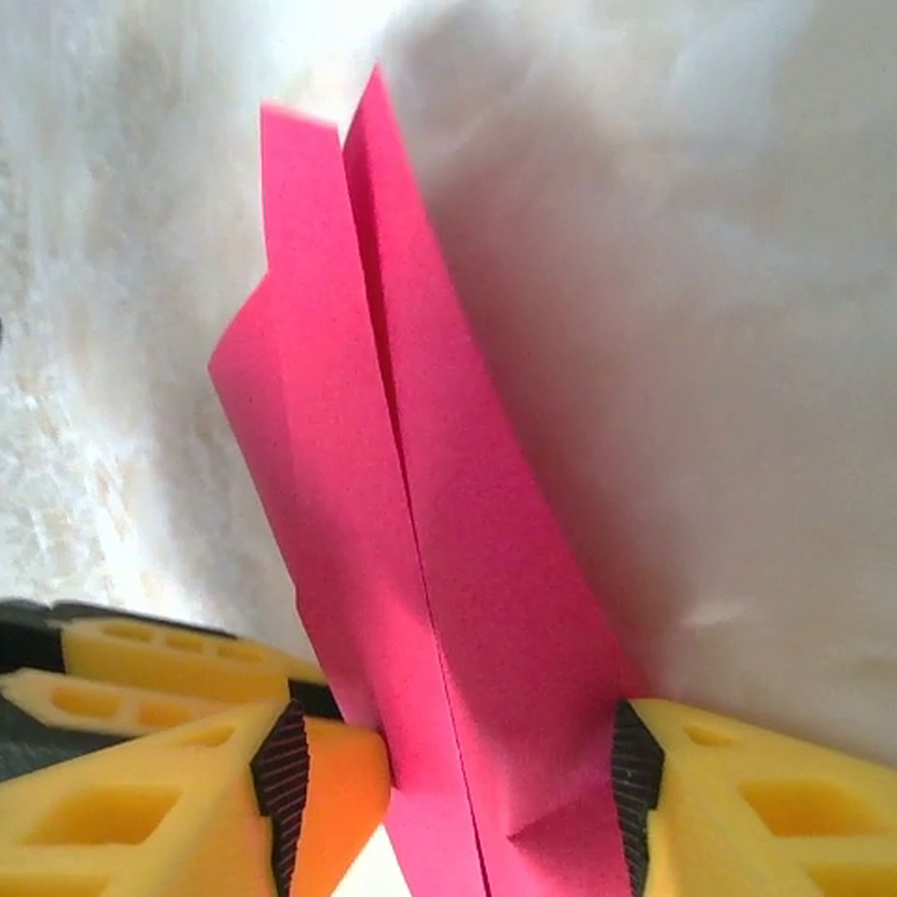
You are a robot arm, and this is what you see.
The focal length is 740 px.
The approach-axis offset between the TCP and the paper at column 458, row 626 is 1.9 cm.
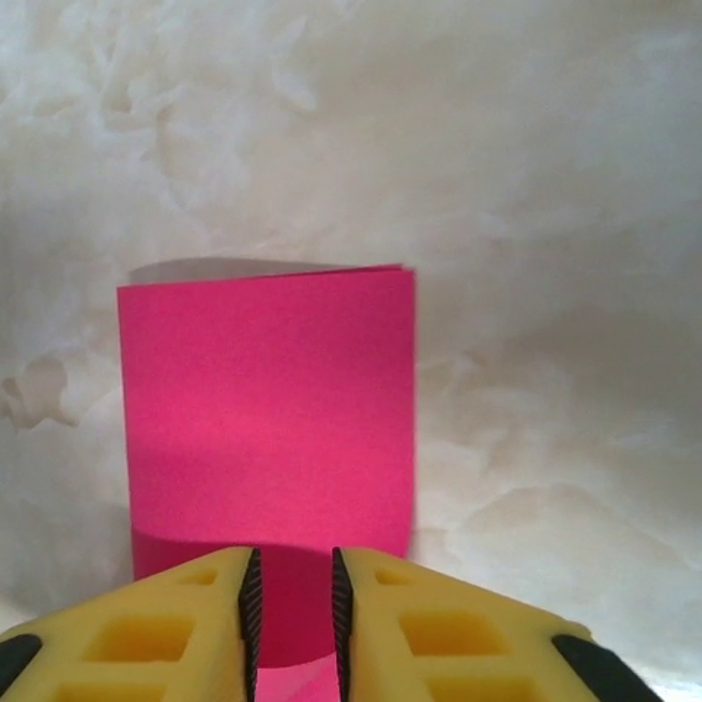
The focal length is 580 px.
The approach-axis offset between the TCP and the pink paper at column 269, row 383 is 7.0 cm.
